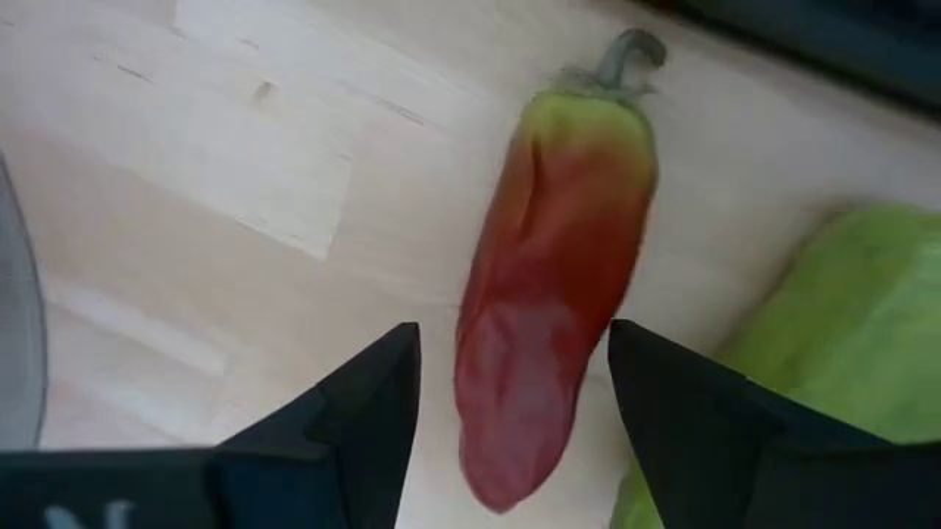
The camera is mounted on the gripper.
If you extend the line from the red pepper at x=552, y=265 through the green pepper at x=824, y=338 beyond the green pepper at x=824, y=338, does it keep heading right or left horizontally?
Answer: right
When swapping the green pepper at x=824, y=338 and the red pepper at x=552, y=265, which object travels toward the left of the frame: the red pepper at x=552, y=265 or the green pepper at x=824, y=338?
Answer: the green pepper
